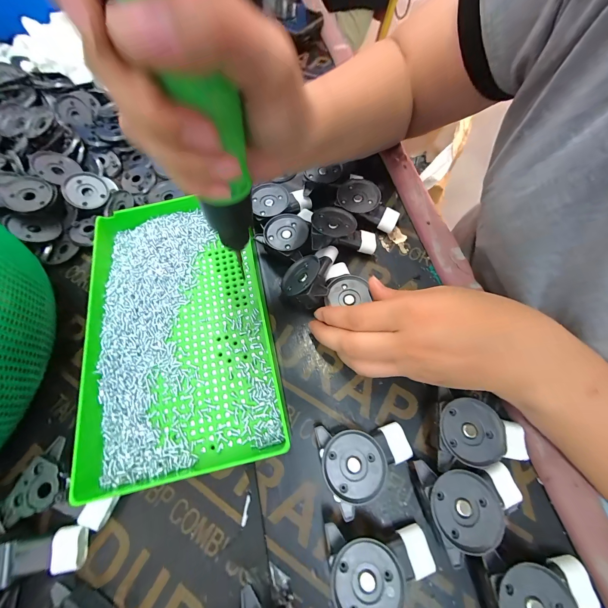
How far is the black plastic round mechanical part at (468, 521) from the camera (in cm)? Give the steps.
Edge pixels: (420, 499), (522, 499)
Actual span ~ 6.8 cm
Apparent span = 522 - 420 = 102 px
Focal length ~ 260 px
Depth = focal length * actual span / apparent span = 260 * 6.8 / 102 = 17.3 cm
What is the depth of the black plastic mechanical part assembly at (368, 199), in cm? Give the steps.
Edge pixels: (339, 185), (398, 220)
Actual span ~ 7.2 cm
Apparent span = sqrt((398 - 339)**2 + (220 - 185)**2) = 69 px
Depth = focal length * actual span / apparent span = 260 * 7.2 / 69 = 27.1 cm
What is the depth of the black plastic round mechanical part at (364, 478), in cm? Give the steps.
Edge pixels: (348, 429), (348, 522)
Actual span ~ 6.7 cm
Apparent span = 522 - 429 = 93 px
Depth = focal length * actual span / apparent span = 260 * 6.7 / 93 = 18.7 cm
